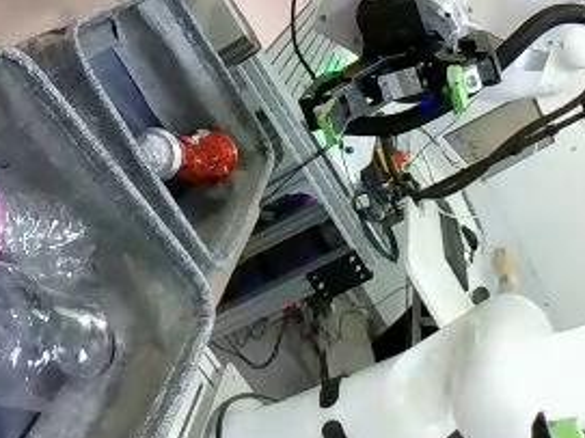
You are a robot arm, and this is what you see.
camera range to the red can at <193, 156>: 28.7 in
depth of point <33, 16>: 26.4 in
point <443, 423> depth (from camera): 30.1 in
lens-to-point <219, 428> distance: 34.0 in
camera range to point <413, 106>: 24.7 in
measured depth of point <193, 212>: 29.3 in
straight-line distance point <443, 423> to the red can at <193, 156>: 14.3 in
